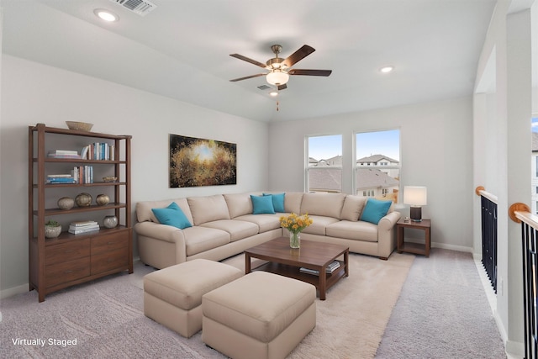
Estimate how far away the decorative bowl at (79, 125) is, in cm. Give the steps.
Edges: (65, 123), (93, 126)
Physical span ≈ 31.8 cm
Span in the image = √((93 − 65)² + (126 − 123)²) = 28 px
Focal length ≈ 270 px
Depth = focal length × physical span / span in the image = 270 × 31.8 / 28 = 306.6 cm
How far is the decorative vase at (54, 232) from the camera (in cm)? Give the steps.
Edges: (44, 231), (61, 231)
Physical span ≈ 18.2 cm
Span in the image = 61 − 44 = 17 px
Depth = focal length × physical span / span in the image = 270 × 18.2 / 17 = 289.1 cm
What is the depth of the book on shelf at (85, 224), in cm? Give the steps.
Edges: (69, 224), (97, 222)
Physical span ≈ 33.3 cm
Span in the image = √((97 − 69)² + (224 − 222)²) = 28 px
Depth = focal length × physical span / span in the image = 270 × 33.3 / 28 = 321.1 cm
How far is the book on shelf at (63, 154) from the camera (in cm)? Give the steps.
Edges: (47, 154), (80, 154)
Physical span ≈ 36.2 cm
Span in the image = 80 − 47 = 33 px
Depth = focal length × physical span / span in the image = 270 × 36.2 / 33 = 296.2 cm
